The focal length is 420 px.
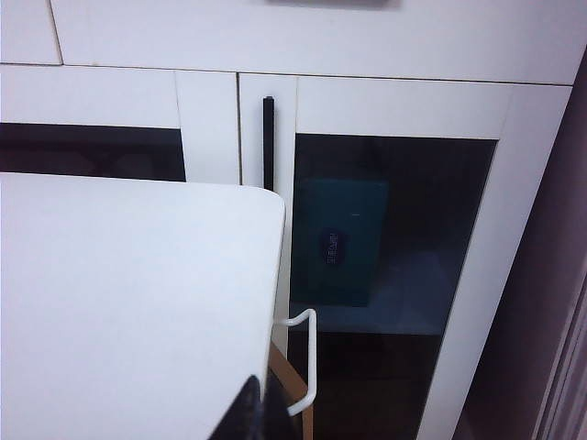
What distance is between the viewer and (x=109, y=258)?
1.129ft

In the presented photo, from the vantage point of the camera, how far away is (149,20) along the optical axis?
463 mm

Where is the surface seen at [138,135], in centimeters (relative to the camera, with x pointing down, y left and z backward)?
(-10.6, 20.4, -53.0)

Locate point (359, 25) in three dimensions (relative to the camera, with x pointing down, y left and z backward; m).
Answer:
(-0.217, -0.068, -0.470)

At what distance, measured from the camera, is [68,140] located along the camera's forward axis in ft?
1.746

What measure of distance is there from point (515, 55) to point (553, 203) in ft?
0.739

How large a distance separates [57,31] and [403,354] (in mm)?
703

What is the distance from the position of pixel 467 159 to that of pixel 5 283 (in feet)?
1.732

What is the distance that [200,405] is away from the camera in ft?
0.743

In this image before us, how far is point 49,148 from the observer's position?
0.537m

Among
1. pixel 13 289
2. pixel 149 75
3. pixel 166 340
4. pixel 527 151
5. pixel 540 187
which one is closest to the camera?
pixel 166 340

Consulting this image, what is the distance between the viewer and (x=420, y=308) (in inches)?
27.65

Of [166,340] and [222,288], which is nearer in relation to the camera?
[166,340]

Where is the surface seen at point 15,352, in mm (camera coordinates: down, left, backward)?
(81, 171, -251)

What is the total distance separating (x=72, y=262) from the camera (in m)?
0.334

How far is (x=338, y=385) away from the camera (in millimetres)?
799

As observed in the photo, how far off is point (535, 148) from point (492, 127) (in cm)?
6.9

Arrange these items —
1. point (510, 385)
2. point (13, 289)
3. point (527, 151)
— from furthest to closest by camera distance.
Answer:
point (510, 385) → point (527, 151) → point (13, 289)

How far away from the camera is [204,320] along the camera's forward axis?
0.937ft

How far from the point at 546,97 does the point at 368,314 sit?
41.3 centimetres

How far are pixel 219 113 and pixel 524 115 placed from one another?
1.251 ft

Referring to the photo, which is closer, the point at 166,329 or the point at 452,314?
the point at 166,329

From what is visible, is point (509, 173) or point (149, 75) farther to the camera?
point (509, 173)
